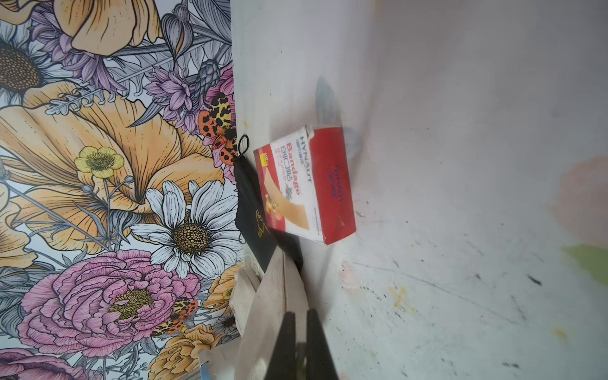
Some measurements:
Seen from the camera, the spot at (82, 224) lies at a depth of forty-two centimetres.
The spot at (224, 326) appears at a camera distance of eighty-two centimetres.
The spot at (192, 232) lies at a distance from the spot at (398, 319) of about fifty-two centimetres.
